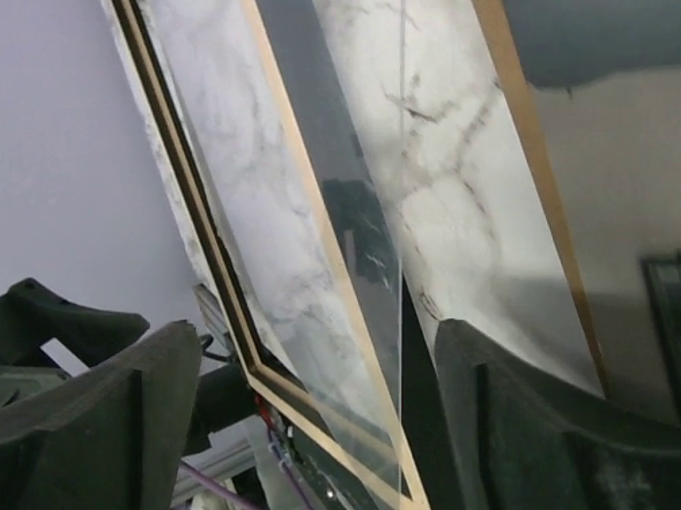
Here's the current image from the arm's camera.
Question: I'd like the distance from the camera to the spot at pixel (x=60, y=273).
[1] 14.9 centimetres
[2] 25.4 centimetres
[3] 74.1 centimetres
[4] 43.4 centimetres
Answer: [3] 74.1 centimetres

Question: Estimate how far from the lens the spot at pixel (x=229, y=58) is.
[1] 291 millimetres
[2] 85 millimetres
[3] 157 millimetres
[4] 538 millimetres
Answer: [1] 291 millimetres

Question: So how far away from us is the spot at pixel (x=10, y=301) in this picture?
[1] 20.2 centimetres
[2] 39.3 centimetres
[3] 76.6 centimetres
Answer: [2] 39.3 centimetres

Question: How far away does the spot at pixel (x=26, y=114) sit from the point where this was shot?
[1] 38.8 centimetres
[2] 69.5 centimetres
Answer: [2] 69.5 centimetres

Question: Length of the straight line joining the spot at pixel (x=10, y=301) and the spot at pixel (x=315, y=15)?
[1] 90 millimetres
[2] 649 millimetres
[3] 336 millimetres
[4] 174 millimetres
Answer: [3] 336 millimetres

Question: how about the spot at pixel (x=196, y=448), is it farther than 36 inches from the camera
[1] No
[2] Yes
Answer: [1] No

